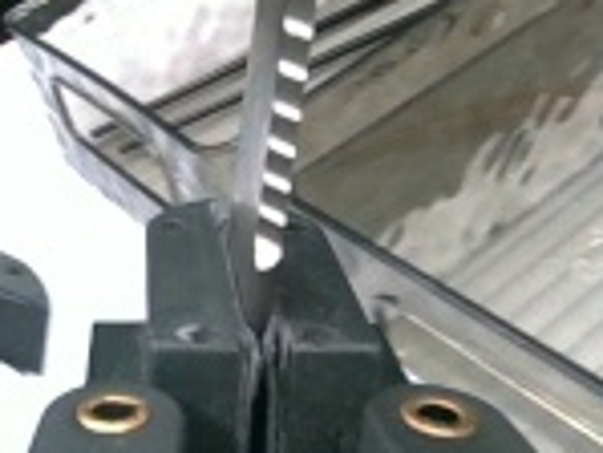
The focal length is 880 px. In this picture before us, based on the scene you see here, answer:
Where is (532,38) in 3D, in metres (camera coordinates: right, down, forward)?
(0.068, -0.058, 0.283)

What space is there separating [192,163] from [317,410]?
7.68 inches

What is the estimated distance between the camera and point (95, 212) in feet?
1.204

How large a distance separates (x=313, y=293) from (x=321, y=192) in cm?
16.3

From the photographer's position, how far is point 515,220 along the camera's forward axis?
1.064 feet

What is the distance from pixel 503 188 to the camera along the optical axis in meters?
0.312

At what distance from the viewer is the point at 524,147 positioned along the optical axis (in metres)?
0.308

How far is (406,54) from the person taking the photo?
292 mm

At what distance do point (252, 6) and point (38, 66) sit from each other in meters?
0.136

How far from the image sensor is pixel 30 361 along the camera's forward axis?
0.568ft

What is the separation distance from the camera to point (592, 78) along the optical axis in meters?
0.317

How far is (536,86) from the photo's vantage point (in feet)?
0.976

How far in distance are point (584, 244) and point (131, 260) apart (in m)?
0.161

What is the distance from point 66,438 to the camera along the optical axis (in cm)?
6.4

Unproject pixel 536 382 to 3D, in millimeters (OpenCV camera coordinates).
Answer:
(46, 31, 191)

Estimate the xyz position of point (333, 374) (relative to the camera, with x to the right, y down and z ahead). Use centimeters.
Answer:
(0.2, 1.3, 7.8)
